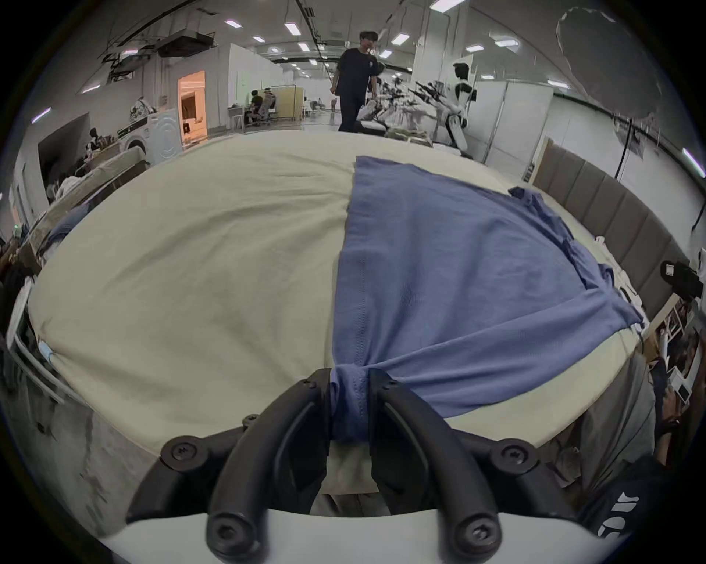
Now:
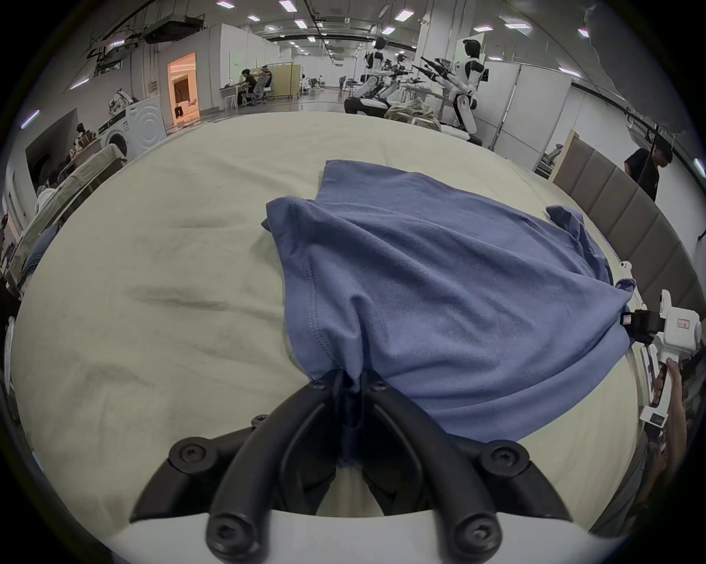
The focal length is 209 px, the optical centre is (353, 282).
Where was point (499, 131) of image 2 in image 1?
[489, 147]
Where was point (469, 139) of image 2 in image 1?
[460, 155]
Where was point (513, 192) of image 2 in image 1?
[482, 181]
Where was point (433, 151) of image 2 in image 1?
[422, 157]
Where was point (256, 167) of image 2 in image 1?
[312, 157]
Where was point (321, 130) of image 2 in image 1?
[343, 143]
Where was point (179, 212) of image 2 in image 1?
[271, 170]
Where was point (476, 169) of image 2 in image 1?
[453, 168]
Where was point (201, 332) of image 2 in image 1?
[316, 199]
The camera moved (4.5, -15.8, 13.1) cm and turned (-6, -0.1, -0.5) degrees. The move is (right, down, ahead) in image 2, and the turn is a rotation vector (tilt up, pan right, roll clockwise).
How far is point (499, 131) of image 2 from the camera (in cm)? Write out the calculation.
Match in image 1: (489, 147)
Lens distortion: too large to triangulate
Estimated depth ≈ 208.4 cm
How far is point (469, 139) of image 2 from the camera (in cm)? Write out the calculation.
Match in image 1: (460, 155)
Lens distortion: too large to triangulate
Estimated depth ≈ 172.8 cm
